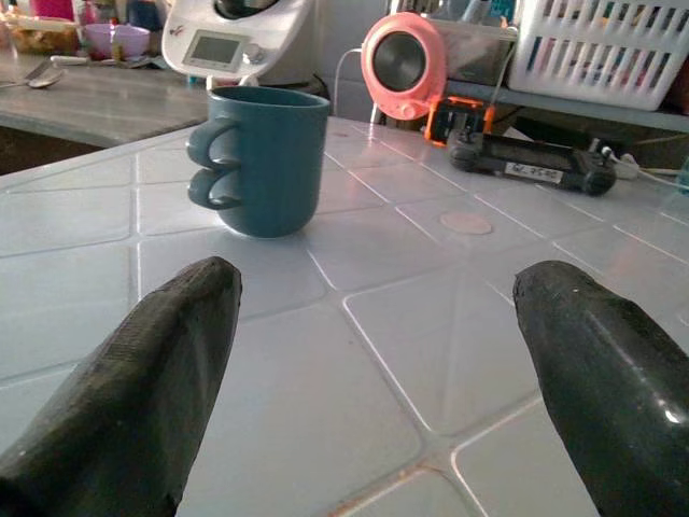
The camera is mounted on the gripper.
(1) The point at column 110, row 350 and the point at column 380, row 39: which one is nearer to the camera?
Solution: The point at column 110, row 350
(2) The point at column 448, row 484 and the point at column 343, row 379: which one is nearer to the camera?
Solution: The point at column 448, row 484
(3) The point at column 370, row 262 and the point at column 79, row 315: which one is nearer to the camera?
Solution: The point at column 79, row 315
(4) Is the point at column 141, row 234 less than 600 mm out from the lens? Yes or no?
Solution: Yes
